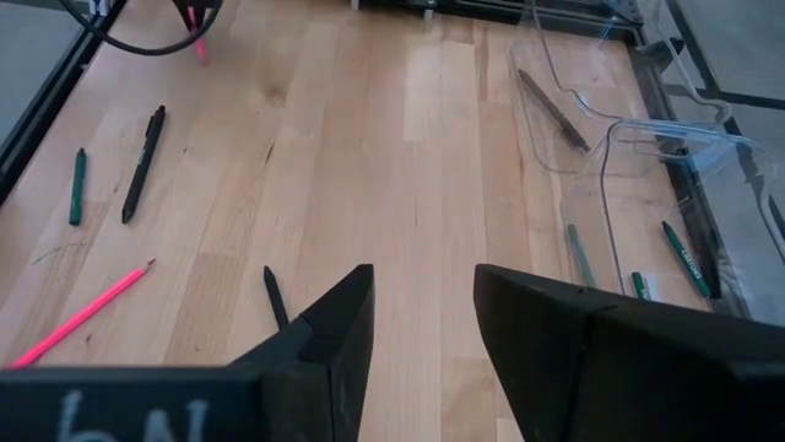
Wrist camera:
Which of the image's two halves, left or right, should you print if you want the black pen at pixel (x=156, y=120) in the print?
left
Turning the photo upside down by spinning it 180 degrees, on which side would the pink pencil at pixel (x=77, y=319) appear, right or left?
right
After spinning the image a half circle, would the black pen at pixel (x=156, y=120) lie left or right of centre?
right
